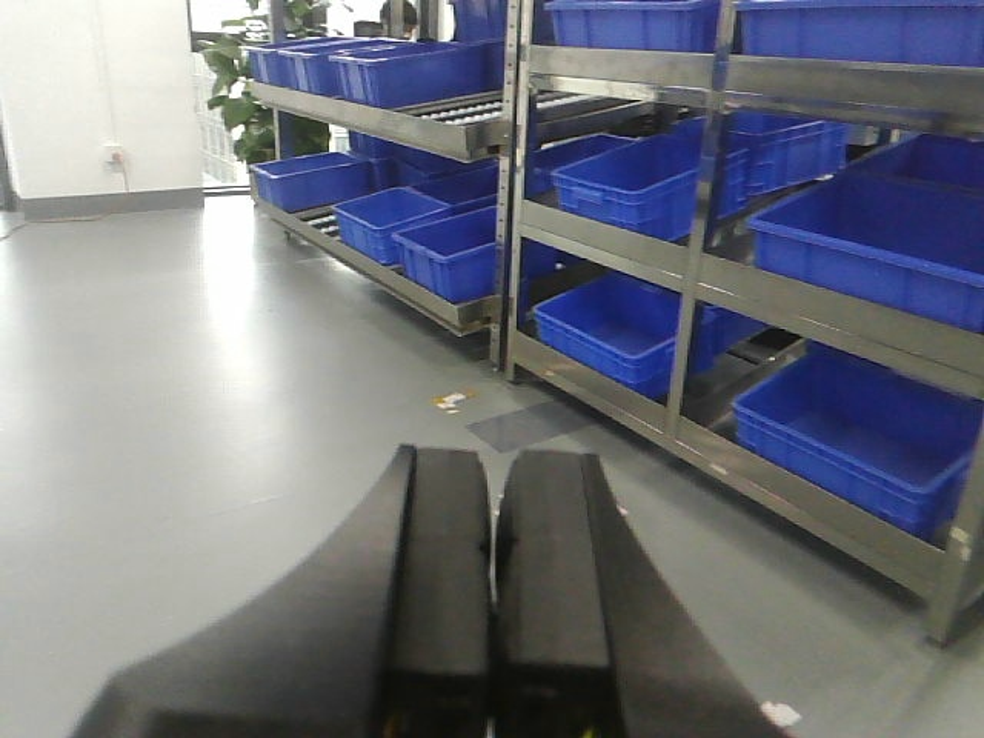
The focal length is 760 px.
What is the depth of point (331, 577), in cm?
8.2
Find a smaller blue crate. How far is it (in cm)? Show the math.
Location: (360, 231)
Endpoints: (343, 240), (448, 210)
Apparent size = sqrt((448 - 343)^2 + (240 - 210)^2) = 109 px
Physical size: about 40.7 cm
Depth = focal length * physical size / apparent size = 760 * 40.7 / 109 = 283.8 cm
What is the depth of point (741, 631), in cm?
134.3
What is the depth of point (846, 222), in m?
1.607
